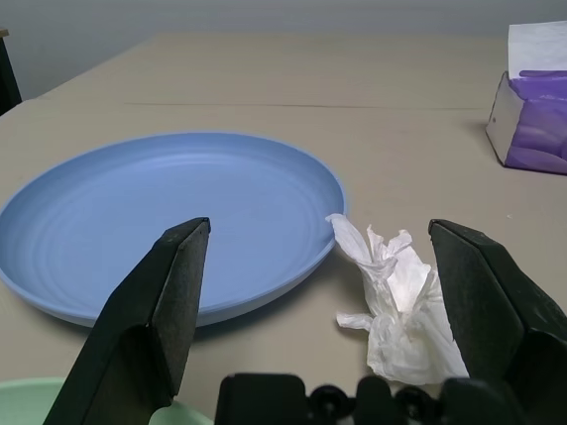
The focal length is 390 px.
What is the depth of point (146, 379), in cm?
7.7
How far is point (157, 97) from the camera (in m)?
0.481
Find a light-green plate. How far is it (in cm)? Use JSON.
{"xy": [17, 402], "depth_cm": 13.6}
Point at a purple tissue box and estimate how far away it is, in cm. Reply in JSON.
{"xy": [543, 127], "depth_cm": 29.1}
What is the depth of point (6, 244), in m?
0.191
